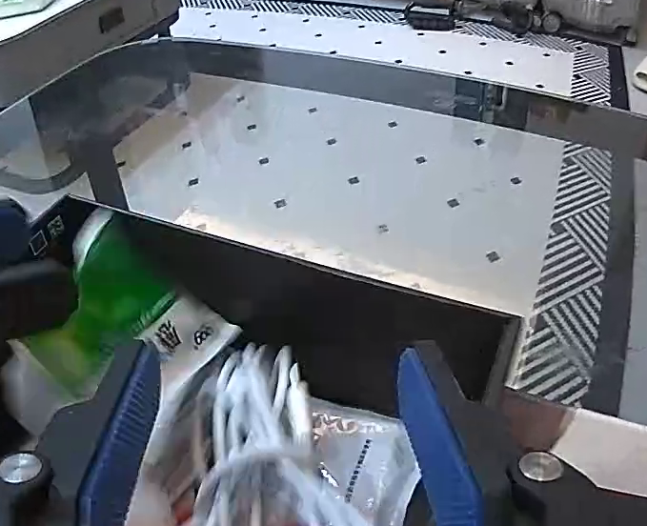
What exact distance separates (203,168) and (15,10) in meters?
0.904

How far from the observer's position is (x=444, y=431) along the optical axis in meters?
0.090

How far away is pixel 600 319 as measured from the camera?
27.2cm

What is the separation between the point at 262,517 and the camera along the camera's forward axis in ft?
0.453

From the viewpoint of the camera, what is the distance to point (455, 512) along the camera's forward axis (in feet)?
0.261

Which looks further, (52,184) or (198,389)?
(52,184)

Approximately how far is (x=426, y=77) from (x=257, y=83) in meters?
0.142

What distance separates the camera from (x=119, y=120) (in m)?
0.440

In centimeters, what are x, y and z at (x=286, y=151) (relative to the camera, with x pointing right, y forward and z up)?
(-2.5, 39.8, 7.6)

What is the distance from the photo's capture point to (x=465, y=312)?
16.7 centimetres

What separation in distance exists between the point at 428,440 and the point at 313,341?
0.348 feet

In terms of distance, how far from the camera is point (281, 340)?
208 mm

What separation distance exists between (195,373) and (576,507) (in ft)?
0.482

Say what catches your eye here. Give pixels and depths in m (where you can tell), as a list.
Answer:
- white coiled cable [300,516]
- green-and-white soft packet [110,307]: 0.190 m
- glass table [443,164]
- grey side table [33,21]: 0.943 m
- black open bin [329,283]: 0.182 m

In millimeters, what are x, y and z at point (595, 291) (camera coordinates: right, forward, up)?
(144, 288, -17)

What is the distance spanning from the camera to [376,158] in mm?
392

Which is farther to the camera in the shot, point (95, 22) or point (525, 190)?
point (95, 22)

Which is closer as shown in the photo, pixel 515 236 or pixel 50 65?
pixel 515 236
